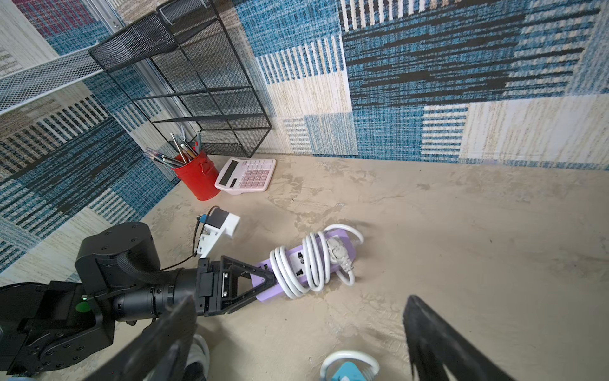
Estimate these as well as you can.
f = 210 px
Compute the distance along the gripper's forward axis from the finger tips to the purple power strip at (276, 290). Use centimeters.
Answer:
Something like 15.4 cm.
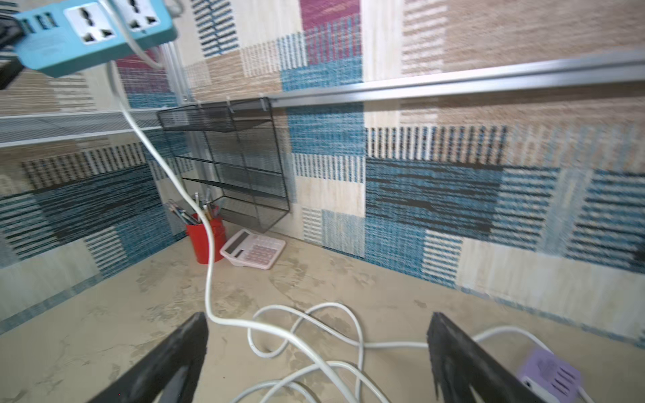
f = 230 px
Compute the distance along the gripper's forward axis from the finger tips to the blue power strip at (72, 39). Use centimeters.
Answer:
Something like 23.4 cm.
